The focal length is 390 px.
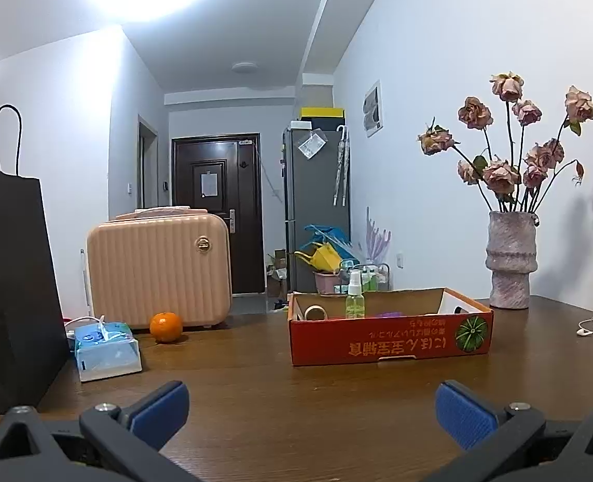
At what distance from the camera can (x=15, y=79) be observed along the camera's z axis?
2.571m

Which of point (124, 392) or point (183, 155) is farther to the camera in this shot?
point (183, 155)

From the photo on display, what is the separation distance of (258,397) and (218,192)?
187.47 inches

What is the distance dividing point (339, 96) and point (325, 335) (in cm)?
348.0

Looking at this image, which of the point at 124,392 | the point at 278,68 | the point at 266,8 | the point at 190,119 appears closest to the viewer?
the point at 124,392

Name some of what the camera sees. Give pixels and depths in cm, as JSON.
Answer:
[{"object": "red cardboard box", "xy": [391, 344], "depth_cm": 55.6}, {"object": "spray bottle", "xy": [353, 300], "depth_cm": 64.0}]

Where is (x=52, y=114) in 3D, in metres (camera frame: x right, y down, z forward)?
(-2.011, -1.102, 2.641)

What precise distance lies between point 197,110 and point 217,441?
5116mm

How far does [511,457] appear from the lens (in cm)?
6.2

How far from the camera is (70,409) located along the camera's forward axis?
1.334 feet

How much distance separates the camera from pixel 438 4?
1.498 m

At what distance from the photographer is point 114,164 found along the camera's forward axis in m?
2.920

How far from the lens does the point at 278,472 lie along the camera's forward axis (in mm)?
299

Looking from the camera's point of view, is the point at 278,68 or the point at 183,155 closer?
the point at 278,68

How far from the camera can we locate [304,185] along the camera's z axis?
340.6cm

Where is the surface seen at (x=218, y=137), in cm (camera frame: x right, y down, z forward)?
(-104.2, -139.6, 499.4)

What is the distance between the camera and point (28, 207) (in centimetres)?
51.9

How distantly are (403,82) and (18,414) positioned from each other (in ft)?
7.554
